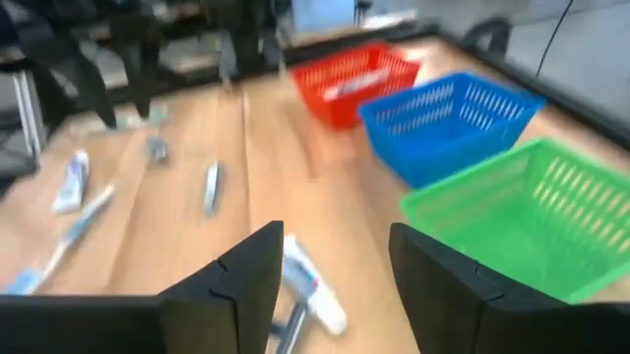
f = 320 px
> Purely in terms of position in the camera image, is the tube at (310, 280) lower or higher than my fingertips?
lower
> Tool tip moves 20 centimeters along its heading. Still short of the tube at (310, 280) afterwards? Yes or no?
no
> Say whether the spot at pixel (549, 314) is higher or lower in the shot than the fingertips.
lower
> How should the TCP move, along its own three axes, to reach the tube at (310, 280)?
left: 0.012 meters, down: 0.104 meters, forward: 0.108 meters
